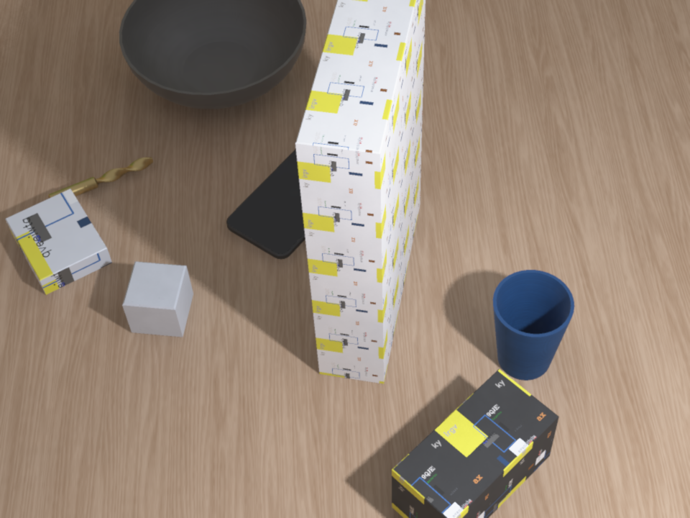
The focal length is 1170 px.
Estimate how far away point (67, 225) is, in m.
1.136
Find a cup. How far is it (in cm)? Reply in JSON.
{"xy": [530, 314], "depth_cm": 104.5}
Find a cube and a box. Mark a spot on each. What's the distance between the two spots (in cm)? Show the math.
Cube: at (158, 298), depth ≈ 105.2 cm
Box: at (58, 241), depth ≈ 112.5 cm
Difference across the image ≈ 12.0 cm
Depth difference = 112.5 − 105.2 = 7.3 cm
Total distance = √(difference across the image² + depth difference²) = √(12.0² + 7.3²) = 14.0 cm
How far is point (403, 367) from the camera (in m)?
1.058
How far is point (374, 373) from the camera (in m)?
1.037
